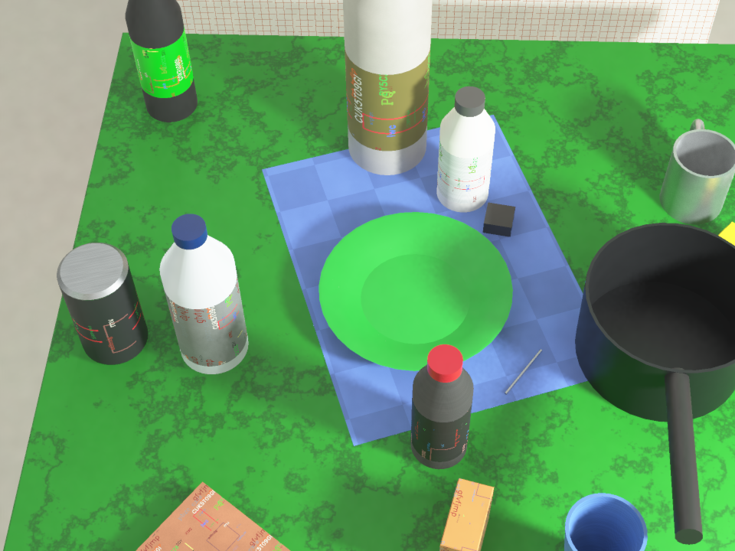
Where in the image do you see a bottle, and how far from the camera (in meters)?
(441, 409), 1.028 meters

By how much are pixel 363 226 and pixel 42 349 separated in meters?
1.046

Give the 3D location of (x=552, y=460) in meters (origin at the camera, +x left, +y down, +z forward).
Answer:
(-0.173, 0.173, 1.121)

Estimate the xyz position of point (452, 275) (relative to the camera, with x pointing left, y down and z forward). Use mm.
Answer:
(-88, 0, 1241)

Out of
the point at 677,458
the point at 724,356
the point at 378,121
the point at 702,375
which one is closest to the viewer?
the point at 677,458

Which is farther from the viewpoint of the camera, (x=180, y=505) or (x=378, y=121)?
(x=378, y=121)

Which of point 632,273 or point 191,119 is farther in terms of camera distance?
point 191,119

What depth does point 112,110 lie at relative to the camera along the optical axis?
139.0cm

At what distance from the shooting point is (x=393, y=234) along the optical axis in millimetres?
1261

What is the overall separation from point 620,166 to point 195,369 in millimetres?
521

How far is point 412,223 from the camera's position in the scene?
1.264 metres

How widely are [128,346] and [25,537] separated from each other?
0.666 feet

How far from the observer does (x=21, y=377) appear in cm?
208.1

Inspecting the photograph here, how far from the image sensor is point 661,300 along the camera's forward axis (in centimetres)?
122.0

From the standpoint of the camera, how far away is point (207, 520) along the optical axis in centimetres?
107.4

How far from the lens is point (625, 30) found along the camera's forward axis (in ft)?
5.403

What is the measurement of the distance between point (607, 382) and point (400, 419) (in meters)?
0.199

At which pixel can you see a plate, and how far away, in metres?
(414, 289), 1.231 metres

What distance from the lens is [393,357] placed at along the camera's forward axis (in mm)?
1171
